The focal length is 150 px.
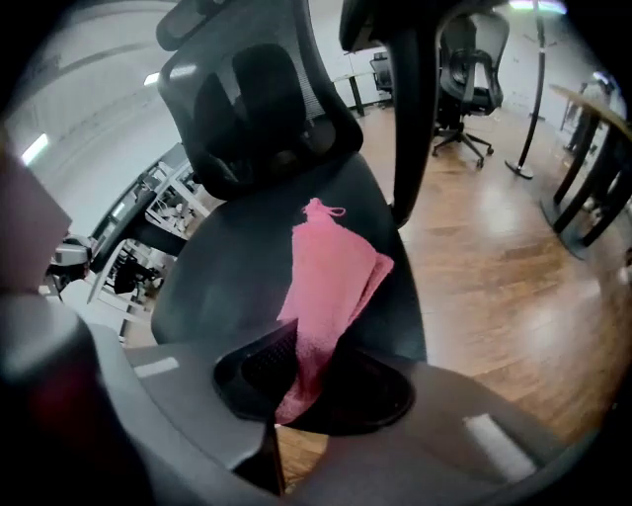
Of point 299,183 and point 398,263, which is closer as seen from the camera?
point 398,263

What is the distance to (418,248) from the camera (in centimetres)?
57.3

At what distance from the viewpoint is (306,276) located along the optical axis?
0.101 m

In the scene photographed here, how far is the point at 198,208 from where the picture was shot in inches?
50.35

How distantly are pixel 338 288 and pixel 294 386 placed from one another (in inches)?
3.06

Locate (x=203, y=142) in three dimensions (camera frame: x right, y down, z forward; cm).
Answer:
(-26.3, -25.0, 25.1)

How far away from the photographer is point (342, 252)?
0.102 metres

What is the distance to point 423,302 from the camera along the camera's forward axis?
470 mm

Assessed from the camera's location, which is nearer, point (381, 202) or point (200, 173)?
point (381, 202)

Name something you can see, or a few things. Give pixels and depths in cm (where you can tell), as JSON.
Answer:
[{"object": "black padded chair seat", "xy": [247, 258]}, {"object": "crumpled pink cloth", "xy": [331, 281], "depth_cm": 9.8}]

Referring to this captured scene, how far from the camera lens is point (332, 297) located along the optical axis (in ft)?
0.314

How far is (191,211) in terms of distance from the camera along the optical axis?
2051 millimetres

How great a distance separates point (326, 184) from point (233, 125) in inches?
9.33

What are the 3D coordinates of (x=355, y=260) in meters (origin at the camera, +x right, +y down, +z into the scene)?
(0.028, 0.007, 0.102)

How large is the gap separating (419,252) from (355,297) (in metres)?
0.623

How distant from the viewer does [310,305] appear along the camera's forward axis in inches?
3.75

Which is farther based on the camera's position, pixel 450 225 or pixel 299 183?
pixel 450 225

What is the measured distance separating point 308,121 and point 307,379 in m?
0.381
